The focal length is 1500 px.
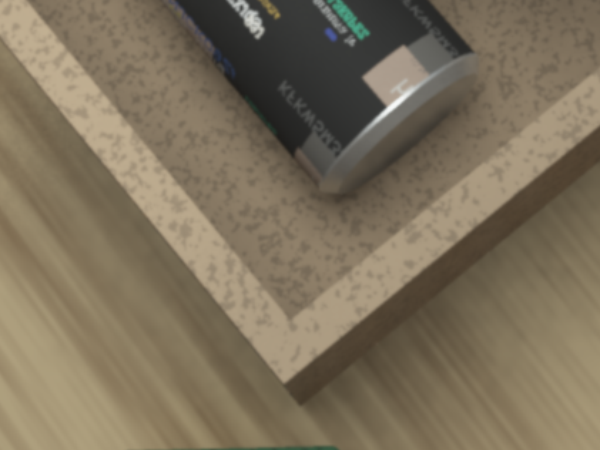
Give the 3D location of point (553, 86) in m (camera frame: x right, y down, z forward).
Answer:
(0.087, -0.048, 0.520)

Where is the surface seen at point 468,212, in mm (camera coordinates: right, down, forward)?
(44, -3, 395)

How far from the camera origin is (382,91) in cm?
45.4

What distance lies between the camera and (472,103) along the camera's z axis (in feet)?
1.71

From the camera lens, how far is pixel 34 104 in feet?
1.74

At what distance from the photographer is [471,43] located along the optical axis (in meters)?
0.52

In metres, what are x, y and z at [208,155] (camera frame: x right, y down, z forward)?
(-0.032, -0.024, 0.520)

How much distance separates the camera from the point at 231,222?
51.6cm

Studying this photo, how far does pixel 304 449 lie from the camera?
0.47 meters

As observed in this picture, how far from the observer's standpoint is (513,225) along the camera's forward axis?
0.49m

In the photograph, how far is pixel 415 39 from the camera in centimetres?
46.1

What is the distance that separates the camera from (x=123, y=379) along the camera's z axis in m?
0.51
